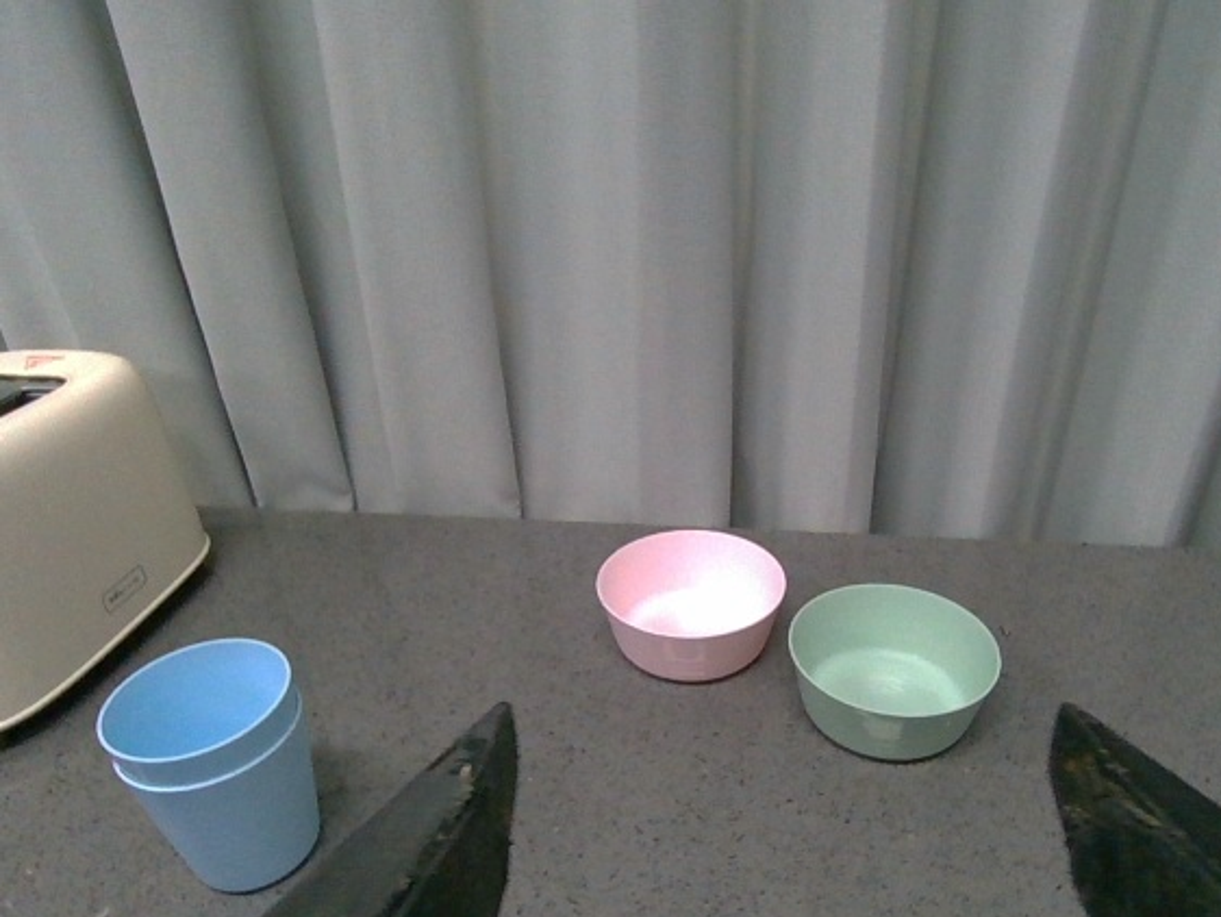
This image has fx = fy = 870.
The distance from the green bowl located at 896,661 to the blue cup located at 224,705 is 15 inches.
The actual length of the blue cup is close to 5 inches.
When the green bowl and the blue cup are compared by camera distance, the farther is the green bowl.
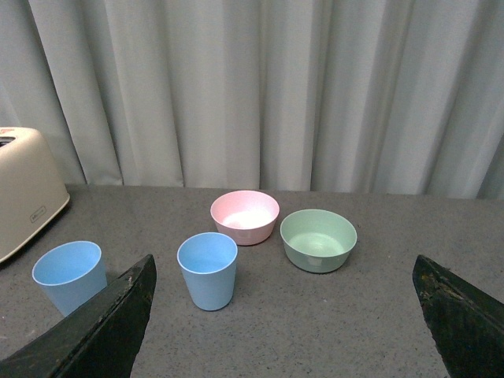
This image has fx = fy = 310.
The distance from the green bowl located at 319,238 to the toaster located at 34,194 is 20 inches.
